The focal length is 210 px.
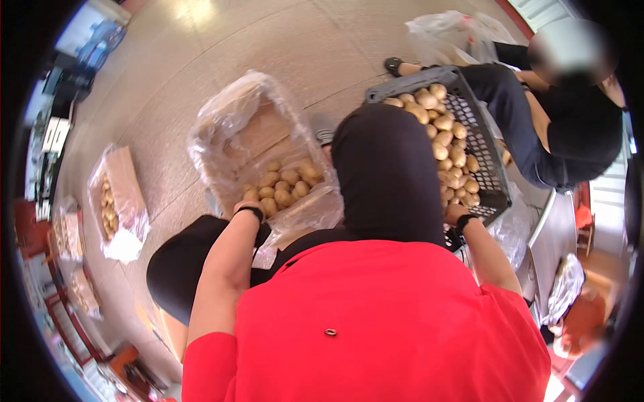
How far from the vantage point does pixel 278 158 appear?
27.23 inches

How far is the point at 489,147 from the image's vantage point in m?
0.473

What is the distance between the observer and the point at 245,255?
1.155ft

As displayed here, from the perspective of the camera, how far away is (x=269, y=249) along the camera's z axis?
556mm

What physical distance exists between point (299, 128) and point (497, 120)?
64.7 cm

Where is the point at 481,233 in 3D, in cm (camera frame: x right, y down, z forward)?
(34.8, 6.4, 36.4)

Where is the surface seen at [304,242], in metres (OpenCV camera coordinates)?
(-0.039, 0.066, 0.362)

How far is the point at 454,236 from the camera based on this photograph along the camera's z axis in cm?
48.8

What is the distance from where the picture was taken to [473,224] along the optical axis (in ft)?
1.314

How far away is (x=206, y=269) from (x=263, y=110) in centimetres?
56.9

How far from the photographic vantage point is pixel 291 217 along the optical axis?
525 mm

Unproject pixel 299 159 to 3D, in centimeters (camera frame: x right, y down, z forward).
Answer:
(-8.8, -14.6, 64.7)

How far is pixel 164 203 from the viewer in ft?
2.324

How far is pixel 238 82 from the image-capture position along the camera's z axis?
47.8 cm
